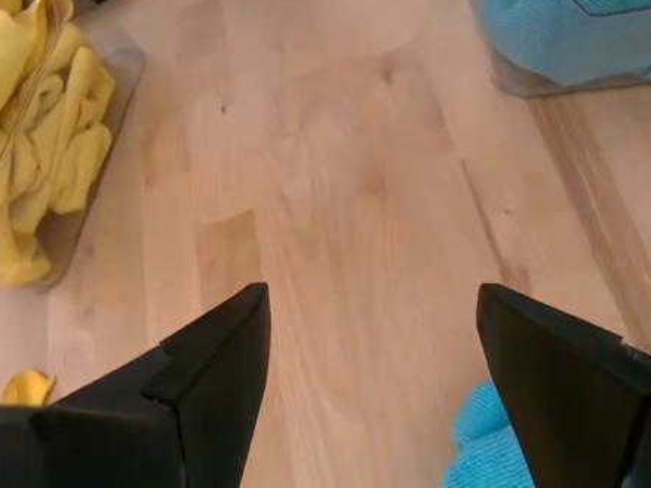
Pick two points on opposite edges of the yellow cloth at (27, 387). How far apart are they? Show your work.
Physical span ~ 3.4 cm
Endpoints: (4, 386), (50, 389)
Span in the image = sqrt((50 - 4)**2 + (389 - 386)**2) = 46 px
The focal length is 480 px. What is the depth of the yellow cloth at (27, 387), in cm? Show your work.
Distance = focal length * physical span / span in the image = 480 * 3.4 / 46 = 35.5 cm
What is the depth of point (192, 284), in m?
0.33
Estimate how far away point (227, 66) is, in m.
0.39
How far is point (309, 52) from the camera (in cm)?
35.8
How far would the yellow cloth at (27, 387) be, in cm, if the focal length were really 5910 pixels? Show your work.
Distance = focal length * physical span / span in the image = 5910 * 3.4 / 46 = 436.8 cm
